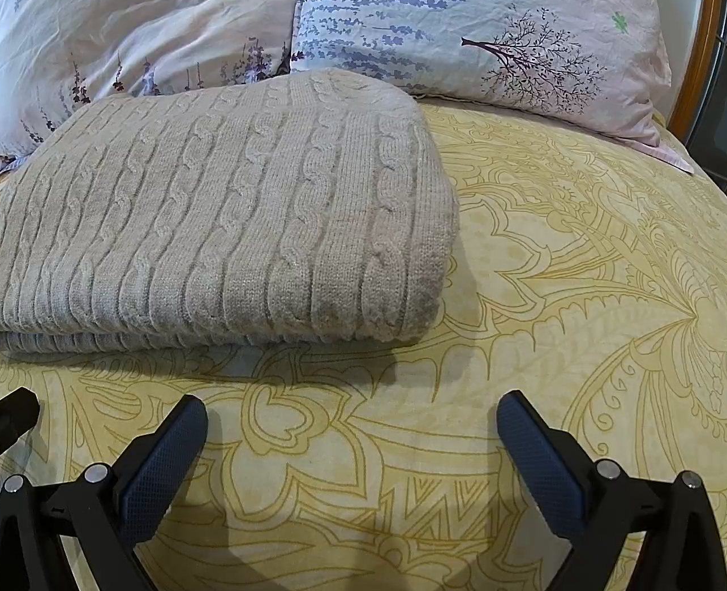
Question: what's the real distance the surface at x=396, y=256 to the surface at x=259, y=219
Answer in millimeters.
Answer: 48 millimeters

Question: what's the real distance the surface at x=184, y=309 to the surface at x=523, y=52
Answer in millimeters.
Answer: 315 millimeters

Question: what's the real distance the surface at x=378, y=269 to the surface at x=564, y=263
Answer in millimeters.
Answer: 122 millimeters

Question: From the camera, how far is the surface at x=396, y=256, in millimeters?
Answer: 92 millimeters

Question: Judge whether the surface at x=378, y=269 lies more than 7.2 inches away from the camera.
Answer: no

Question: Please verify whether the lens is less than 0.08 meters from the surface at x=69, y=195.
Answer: no

